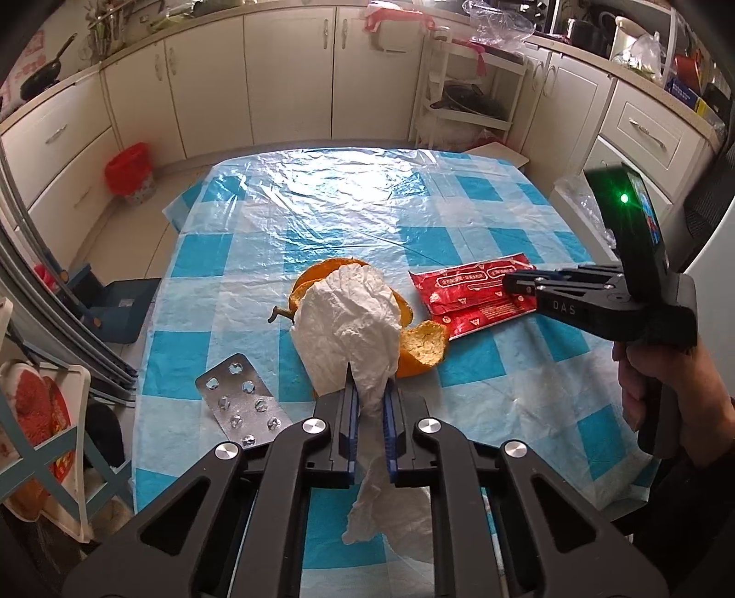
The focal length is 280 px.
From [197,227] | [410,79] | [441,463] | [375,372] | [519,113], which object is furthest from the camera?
[410,79]

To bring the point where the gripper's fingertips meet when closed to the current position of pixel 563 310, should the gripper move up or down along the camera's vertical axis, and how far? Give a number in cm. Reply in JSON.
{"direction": "up", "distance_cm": 2.8}

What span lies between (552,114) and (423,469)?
1154 mm

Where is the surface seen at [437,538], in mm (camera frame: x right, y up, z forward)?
(16, -53, 44)

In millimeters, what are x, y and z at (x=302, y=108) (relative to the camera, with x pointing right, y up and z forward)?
(-281, 841, 1024)

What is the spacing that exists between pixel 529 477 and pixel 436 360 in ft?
0.419

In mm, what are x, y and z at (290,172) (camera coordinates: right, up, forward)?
(-97, 164, 333)

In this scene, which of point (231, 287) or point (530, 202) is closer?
point (231, 287)

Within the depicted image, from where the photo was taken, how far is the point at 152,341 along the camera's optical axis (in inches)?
7.18

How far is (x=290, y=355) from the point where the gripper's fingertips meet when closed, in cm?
8.3

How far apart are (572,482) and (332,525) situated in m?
0.176

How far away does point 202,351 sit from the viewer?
7.31 inches

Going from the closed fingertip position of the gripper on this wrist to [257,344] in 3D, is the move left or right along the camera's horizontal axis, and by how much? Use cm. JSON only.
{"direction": "left", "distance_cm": 7.9}

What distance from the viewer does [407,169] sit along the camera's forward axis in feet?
1.173

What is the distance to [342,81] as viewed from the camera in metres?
0.940

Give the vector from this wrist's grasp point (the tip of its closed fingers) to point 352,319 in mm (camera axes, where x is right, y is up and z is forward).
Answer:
(-5, 27, -15)

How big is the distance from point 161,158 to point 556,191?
170.5cm

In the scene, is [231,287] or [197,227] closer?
[231,287]

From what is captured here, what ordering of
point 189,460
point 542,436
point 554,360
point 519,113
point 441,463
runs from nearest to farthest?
point 441,463, point 189,460, point 542,436, point 554,360, point 519,113

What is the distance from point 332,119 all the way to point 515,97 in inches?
32.12

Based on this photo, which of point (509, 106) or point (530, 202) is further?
point (509, 106)

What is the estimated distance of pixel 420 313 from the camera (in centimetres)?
22.4

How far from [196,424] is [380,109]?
132.5cm

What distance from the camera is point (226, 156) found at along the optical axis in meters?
1.142

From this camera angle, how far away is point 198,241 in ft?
0.819

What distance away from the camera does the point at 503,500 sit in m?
0.054

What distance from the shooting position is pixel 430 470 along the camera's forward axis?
66mm
